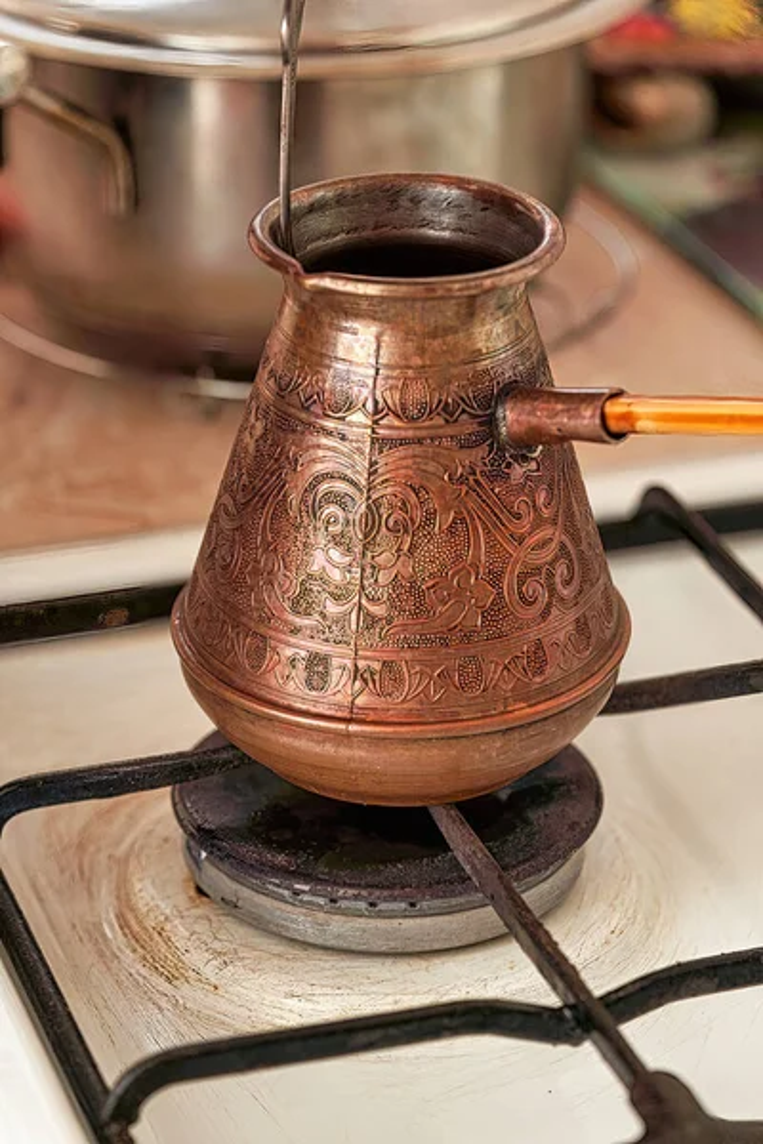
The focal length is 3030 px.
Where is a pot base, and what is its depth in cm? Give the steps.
Pixel: (393, 746)
Opposite edges: (214, 723), (565, 746)
Span in the image = √((565 − 214)² + (746 − 723)²) = 352 px
Physical span ≈ 7.3 cm
Depth = focal length × physical span ÷ span in the image = 3030 × 7.3 ÷ 352 = 62.8 cm
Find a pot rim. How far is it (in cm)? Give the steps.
Pixel: (416, 283)
Opposite edges: (248, 237), (561, 237)
Span in the image = 561 − 248 = 313 px
Physical span ≈ 6.3 cm
Depth = focal length × physical span ÷ span in the image = 3030 × 6.3 ÷ 313 = 61.0 cm
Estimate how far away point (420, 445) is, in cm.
60.9
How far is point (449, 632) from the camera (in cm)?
61.5
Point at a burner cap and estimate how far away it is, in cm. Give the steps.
Pixel: (380, 855)
Opposite edges: (189, 862), (578, 851)
Span in the image = √((578 − 189)² + (862 − 851)²) = 389 px
Physical span ≈ 8.5 cm
Depth = focal length × physical span ÷ span in the image = 3030 × 8.5 ÷ 389 = 66.2 cm
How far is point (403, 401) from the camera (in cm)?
60.8
